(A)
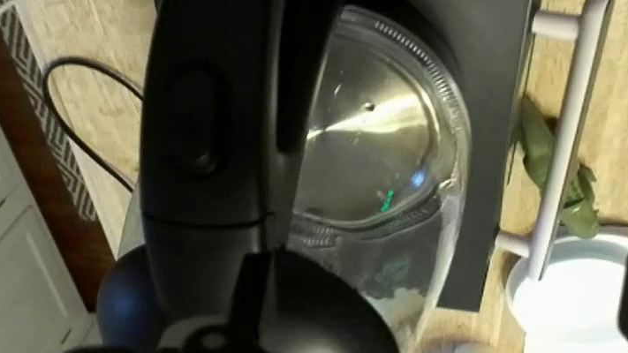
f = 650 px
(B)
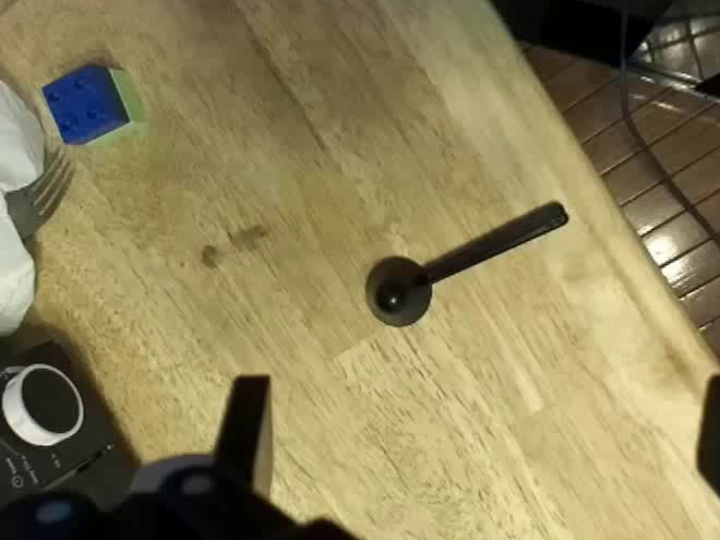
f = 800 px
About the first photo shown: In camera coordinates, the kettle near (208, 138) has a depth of 174mm.
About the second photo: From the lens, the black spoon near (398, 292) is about 419mm away.
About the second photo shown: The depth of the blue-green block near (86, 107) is 417mm.
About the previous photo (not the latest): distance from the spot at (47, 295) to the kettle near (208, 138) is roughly 2131mm
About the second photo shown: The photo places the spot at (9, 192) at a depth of 447mm.
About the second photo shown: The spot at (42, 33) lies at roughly 454mm from the camera.
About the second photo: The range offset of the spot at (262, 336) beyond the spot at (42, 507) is 342mm.
